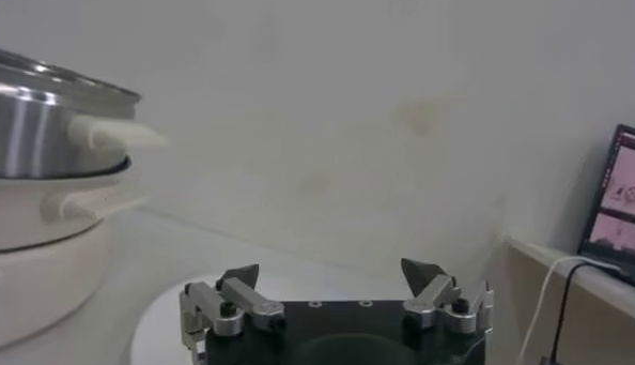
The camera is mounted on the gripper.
<question>quick check: the point at (463, 69) or the point at (110, 353) closer to cam? Return JSON.</question>
<answer>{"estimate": "point at (110, 353)"}</answer>
<question>quick check: the point at (47, 292) or the point at (463, 157) closer to cam? Return JSON.</question>
<answer>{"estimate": "point at (47, 292)"}</answer>
<question>quick check: the point at (154, 196) or the point at (103, 216) closer to cam? Return JSON.</question>
<answer>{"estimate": "point at (103, 216)"}</answer>
<question>I need the actual distance from the point at (522, 130) to the point at (154, 196), not the on-screen one. (in cm) Return JSON.</question>
<answer>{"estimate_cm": 70}</answer>
<question>Give me the range from the camera to the point at (522, 130). (in cm) Return JSON.</question>
<answer>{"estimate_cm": 66}</answer>
